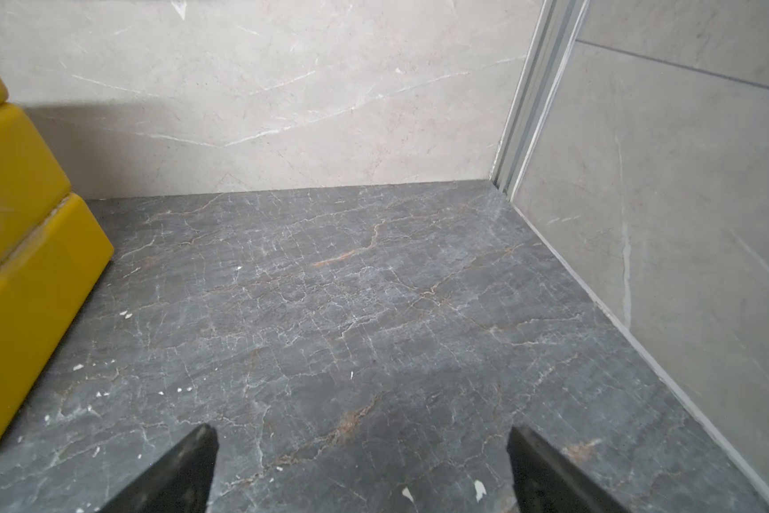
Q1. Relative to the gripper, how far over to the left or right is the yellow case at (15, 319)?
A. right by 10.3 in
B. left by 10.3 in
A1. B

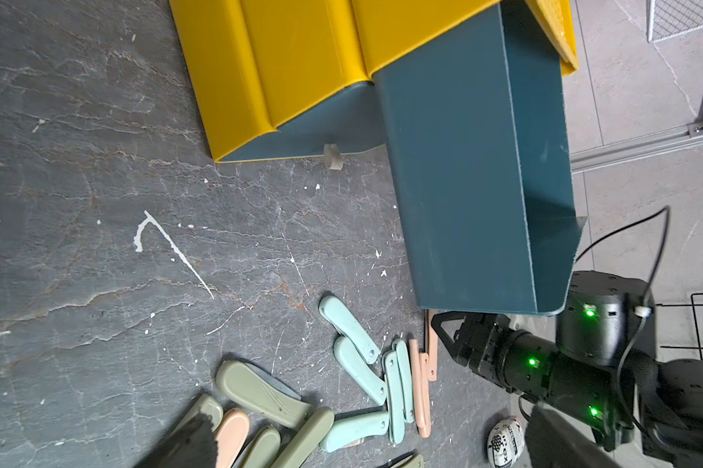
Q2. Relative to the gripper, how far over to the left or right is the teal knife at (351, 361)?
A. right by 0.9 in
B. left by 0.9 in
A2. B

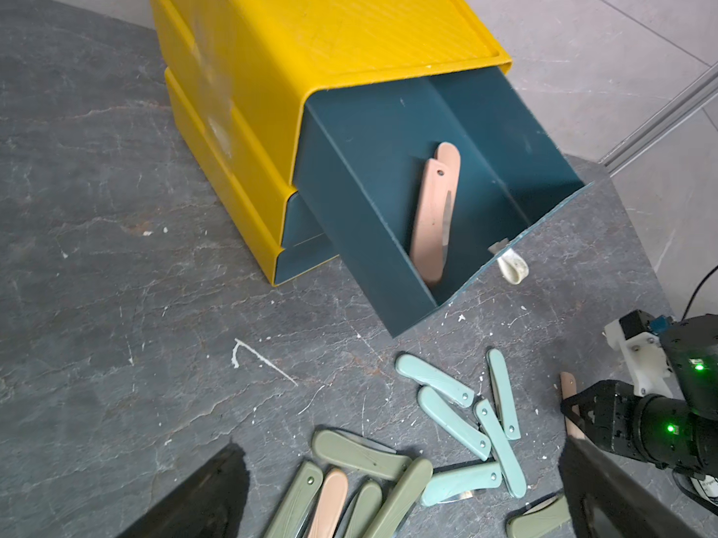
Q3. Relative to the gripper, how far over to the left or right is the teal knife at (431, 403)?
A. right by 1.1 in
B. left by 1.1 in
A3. A

